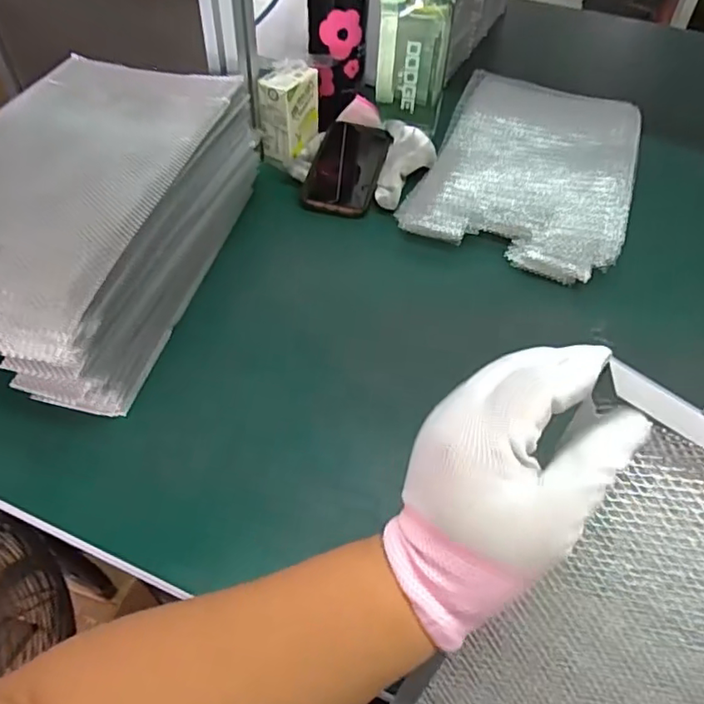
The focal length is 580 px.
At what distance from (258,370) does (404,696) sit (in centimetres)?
29.8

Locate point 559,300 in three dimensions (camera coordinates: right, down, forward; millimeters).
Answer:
(212, -52, 594)

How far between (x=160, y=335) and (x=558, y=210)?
0.42m

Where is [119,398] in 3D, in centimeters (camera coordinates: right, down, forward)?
(-19.5, 3.9, 48.9)

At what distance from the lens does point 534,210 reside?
1.993ft

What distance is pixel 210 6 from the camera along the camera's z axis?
59.2 centimetres

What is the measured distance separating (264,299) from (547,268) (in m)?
0.29

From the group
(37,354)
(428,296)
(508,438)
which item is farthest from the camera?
(428,296)

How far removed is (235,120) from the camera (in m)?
0.58

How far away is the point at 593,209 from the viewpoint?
590 millimetres

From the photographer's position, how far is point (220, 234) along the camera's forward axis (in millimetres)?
626

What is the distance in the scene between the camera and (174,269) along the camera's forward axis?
0.53 m

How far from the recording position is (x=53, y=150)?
0.52 m

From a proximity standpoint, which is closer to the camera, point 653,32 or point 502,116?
point 502,116

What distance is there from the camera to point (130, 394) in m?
0.50

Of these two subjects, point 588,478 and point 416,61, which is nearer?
point 588,478

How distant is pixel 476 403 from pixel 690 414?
0.09m

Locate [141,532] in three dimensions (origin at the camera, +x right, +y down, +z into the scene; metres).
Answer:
(-0.160, 0.138, 0.442)

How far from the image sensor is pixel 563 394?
0.800 feet

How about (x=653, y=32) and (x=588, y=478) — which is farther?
(x=653, y=32)

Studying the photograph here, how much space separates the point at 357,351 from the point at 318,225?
179 mm

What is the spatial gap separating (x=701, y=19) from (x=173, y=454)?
7.984 ft

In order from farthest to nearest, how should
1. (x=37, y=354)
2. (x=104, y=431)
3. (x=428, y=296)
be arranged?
1. (x=428, y=296)
2. (x=104, y=431)
3. (x=37, y=354)
